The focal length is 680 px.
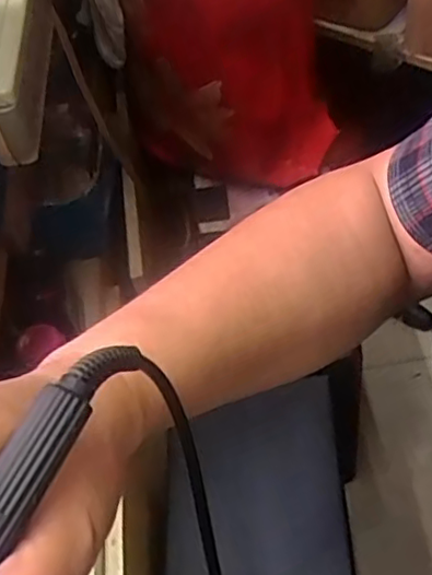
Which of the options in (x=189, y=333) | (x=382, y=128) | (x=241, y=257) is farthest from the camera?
(x=382, y=128)

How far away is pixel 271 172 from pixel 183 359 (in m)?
0.693

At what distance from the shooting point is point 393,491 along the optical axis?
1180 mm

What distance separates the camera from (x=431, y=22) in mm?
831

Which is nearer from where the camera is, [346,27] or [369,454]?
[346,27]

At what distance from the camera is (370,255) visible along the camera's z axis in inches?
15.16

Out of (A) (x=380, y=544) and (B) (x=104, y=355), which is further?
(A) (x=380, y=544)

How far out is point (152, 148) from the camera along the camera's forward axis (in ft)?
3.622

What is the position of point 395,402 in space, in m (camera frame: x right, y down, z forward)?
(0.327, 0.209, 1.249)

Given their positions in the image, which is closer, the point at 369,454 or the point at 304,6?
the point at 304,6

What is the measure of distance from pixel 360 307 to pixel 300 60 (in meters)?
0.604

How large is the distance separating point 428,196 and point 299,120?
2.010 ft

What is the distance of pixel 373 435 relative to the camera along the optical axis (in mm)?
1224

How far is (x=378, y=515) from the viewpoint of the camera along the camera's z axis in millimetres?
1164

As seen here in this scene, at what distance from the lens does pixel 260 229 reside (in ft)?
1.249

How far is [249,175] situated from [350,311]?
1.986 ft

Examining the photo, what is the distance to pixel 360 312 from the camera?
0.386 m

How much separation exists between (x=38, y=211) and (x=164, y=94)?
249 mm

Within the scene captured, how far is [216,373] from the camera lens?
12.63 inches

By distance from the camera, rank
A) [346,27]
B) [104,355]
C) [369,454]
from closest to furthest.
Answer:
[104,355], [346,27], [369,454]

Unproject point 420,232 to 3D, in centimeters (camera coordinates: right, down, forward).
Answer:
(11.6, -3.1, 38.2)

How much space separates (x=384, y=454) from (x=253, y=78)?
28.23 inches

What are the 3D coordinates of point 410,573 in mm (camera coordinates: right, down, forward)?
(309, 452, 1103)
